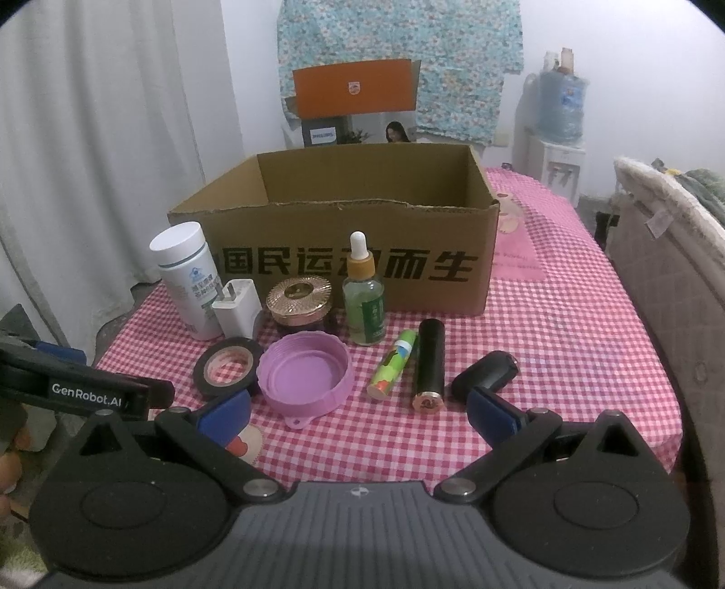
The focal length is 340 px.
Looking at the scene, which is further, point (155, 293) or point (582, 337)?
point (155, 293)

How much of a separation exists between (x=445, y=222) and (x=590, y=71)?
5.926 feet

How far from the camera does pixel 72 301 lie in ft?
2.83

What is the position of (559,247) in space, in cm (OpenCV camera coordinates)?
(24.5, -7.6, 36.2)

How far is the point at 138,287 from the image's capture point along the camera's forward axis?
3.889ft

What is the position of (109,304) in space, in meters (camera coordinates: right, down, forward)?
(-1.000, -0.017, 1.067)

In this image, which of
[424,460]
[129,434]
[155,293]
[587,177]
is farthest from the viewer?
[587,177]

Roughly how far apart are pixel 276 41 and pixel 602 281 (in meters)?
1.90

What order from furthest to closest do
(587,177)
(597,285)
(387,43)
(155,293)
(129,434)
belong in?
(587,177)
(387,43)
(155,293)
(597,285)
(129,434)

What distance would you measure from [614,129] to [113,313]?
2.59 m

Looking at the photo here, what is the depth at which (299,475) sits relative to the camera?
19.8 centimetres

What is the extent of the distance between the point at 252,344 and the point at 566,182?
180.2 centimetres

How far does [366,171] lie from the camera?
427 mm

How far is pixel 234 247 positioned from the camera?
0.951 ft

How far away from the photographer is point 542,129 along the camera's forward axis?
4.506 feet

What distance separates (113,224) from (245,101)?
0.78 metres

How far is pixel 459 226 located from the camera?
0.23 m

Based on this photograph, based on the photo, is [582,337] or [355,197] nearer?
[582,337]

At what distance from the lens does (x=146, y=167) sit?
1.07 metres

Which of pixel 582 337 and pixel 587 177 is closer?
pixel 582 337

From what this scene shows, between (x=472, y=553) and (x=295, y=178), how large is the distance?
1.574 feet

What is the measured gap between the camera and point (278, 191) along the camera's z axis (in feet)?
1.53

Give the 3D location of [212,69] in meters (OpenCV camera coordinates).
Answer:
(-0.637, -1.022, 1.071)
